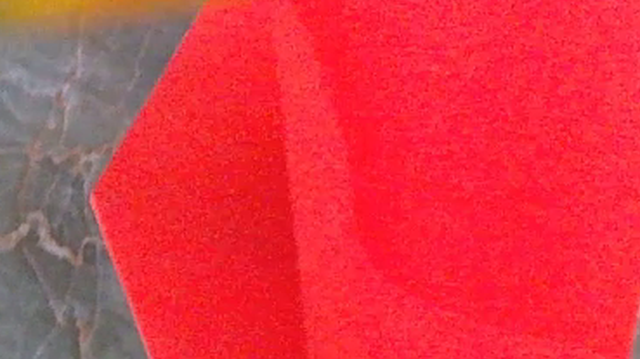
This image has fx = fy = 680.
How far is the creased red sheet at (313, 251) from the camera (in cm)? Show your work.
Actual size ≈ 9.6 cm
Edges: (98, 211), (636, 313)
Size in pixels = √((636 − 98)² + (313 − 211)²) = 548 px
Distance = focal length × actual size ÷ size in pixels = 680 × 9.6 ÷ 548 = 11.9 cm
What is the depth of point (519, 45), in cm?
13.2
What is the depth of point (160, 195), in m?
0.122
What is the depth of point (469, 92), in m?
0.128
